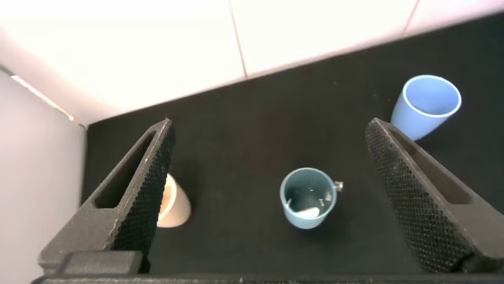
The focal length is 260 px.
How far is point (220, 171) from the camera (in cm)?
49.2
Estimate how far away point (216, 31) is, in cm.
50.0
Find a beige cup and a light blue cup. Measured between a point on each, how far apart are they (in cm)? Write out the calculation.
Beige cup: at (176, 205), depth ≈ 39.1 cm
Light blue cup: at (429, 101), depth ≈ 41.8 cm
Offset across the image ≈ 44.4 cm
Depth offset = 41.8 - 39.1 = 2.7 cm
Total distance = √(offset across the image² + depth offset²) = √(44.4² + 2.7²) = 44.5 cm
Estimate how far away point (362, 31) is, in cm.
57.2
